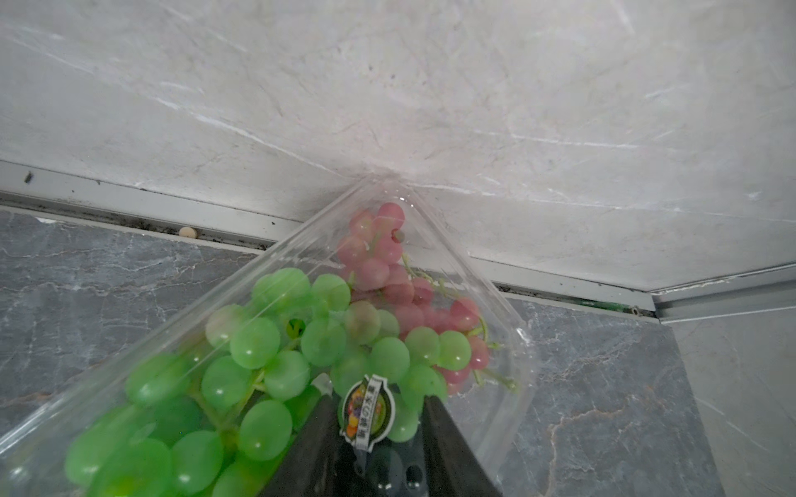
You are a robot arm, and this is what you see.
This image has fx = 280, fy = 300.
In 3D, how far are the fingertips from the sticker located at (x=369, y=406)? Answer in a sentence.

The distance from the fingertips to the sticker located at (x=369, y=406) is 0.6 in.

